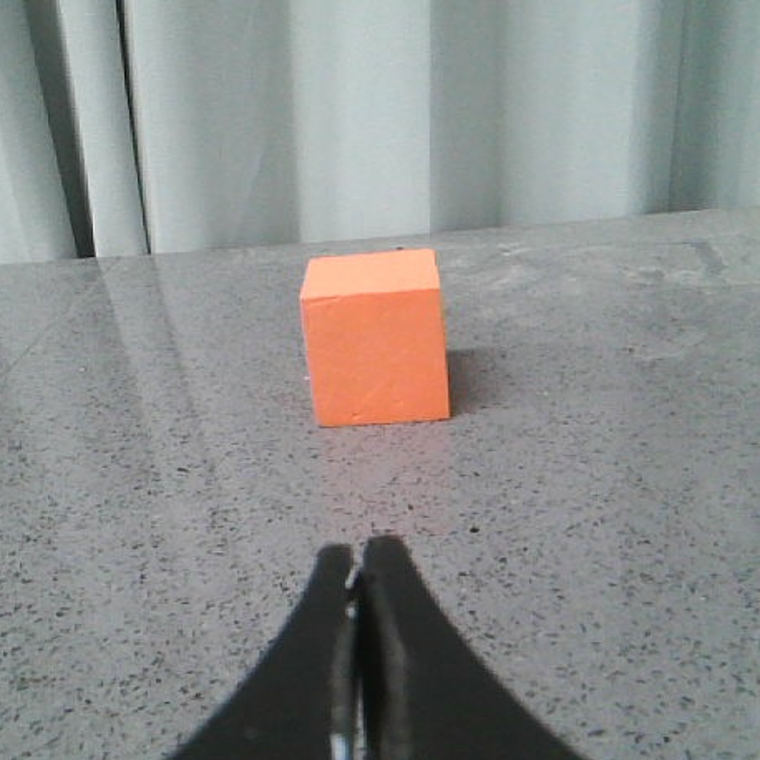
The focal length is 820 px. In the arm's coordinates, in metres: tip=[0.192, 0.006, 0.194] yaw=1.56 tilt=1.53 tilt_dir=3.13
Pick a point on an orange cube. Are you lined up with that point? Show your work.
Orange cube: at (375, 337)
Where the gripper would land if it went straight down: below the picture
Error right in the picture ~ -0.001 m
Error up in the picture ~ 0.229 m
Picture right, in the arm's axes = (cos(yaw), sin(yaw)) = (cos(1.56), sin(1.56)) = (0.011, 1.000)
Picture up, in the arm's axes = (-sin(yaw), cos(yaw)) = (-1.000, 0.011)
Move = error right * picture right + error up * picture up = -0.001 * (0.011, 1.000) + 0.229 * (-1.000, 0.011) = (-0.229, 0.002) m
Target = tip + move = (0.192, 0.006) + (-0.229, 0.002) = (-0.037, 0.008) m
Length of the move = sqrt((-0.229)**2 + 0.002**2) = 0.229 m
Lined up (within 0.02 m)? 0.229 >= 0.02, so no
